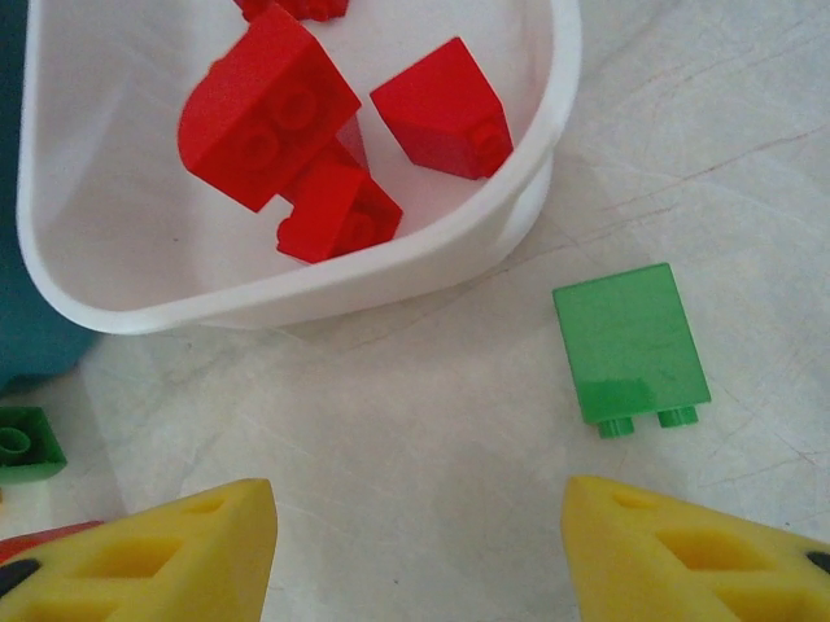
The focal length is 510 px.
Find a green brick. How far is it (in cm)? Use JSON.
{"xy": [632, 344], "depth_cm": 13.5}
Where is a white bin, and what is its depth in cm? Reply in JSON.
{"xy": [389, 279], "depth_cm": 12.0}
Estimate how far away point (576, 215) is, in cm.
16.2
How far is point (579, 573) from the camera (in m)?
0.085
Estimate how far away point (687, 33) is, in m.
0.161
